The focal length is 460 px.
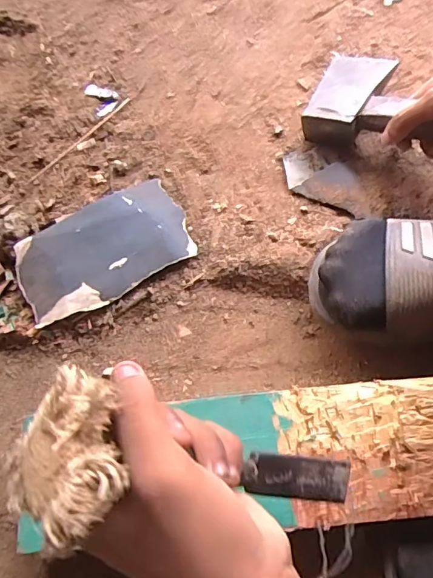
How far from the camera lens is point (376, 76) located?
18.58 inches

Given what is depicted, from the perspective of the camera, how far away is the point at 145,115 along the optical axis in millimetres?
500

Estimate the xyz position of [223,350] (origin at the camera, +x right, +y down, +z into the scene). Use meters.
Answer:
(0.006, 0.054, 0.408)

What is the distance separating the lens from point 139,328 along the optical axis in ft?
1.376

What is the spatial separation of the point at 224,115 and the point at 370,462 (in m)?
0.368

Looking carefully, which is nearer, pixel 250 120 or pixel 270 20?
pixel 250 120

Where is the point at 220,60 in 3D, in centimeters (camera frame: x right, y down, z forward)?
(0.4, -26.1, 52.2)

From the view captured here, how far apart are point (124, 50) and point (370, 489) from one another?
513mm

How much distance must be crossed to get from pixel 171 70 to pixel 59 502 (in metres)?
0.479

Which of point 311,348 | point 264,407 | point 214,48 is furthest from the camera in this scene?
point 214,48

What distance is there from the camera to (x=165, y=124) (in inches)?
19.49

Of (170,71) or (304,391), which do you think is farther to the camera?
(170,71)

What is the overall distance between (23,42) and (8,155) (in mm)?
150

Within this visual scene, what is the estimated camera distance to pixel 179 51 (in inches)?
20.64

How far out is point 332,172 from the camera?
45.6 cm

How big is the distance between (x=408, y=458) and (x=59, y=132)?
45.8 centimetres

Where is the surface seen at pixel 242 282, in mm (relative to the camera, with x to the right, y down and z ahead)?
(24, -6, 423)

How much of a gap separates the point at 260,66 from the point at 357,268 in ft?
0.921

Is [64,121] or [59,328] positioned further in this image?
[64,121]

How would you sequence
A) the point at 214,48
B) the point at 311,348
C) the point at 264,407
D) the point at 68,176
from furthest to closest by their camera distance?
the point at 214,48
the point at 68,176
the point at 311,348
the point at 264,407

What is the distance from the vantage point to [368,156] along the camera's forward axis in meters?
0.474

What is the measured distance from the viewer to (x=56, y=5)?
1.824 ft

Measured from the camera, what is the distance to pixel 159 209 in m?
0.451
